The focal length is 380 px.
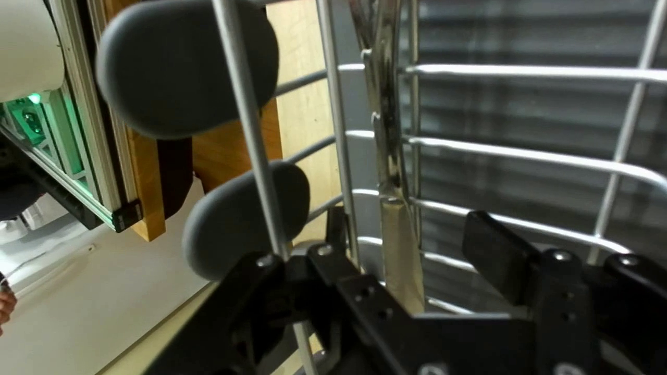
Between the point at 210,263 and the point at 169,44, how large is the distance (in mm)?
72

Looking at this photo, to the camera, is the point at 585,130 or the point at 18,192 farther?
the point at 18,192

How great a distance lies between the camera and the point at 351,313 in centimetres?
8.8

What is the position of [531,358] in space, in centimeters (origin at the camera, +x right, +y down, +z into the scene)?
(4.0, 3.5, 7.9)

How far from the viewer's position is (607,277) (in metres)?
0.113

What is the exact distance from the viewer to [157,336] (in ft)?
7.214

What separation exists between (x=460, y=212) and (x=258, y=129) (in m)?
0.118

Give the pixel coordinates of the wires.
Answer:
(469, 148)

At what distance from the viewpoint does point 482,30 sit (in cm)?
15.1

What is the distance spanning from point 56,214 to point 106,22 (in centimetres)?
172.3

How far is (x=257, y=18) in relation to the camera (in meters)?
0.121

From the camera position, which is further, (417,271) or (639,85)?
(417,271)

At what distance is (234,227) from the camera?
13.6 centimetres

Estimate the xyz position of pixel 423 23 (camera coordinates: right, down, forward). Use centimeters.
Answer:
(3.7, -7.1, 16.3)

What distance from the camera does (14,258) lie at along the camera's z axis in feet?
5.282

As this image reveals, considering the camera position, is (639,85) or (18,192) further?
(18,192)

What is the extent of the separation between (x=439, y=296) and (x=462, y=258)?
1.46 inches

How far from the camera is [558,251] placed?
12.5 centimetres
